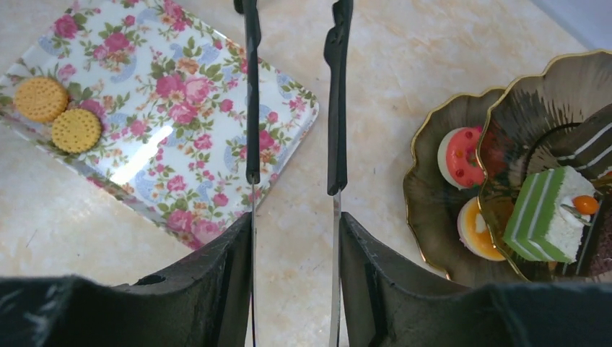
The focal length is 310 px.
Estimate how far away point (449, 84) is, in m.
0.395
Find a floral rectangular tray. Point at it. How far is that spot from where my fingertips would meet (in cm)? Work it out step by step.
Where the fingertips would meet: pixel (297, 218), depth ≈ 14.9 cm
Floral rectangular tray: pixel (149, 69), depth ≈ 35.4 cm
Forward = object depth - fingertip depth = 35.4 - 14.9 = 20.5 cm
Right of the fingertips ≈ -17.5 cm
Down from the fingertips ≈ -14.2 cm
Total distance = √(forward² + right² + down²) = √(20.5² + (-17.5)² + (-14.2)²) = 30.5 cm
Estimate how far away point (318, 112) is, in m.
0.371
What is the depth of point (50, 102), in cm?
32.6
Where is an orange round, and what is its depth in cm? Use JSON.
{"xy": [585, 202], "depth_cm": 20.8}
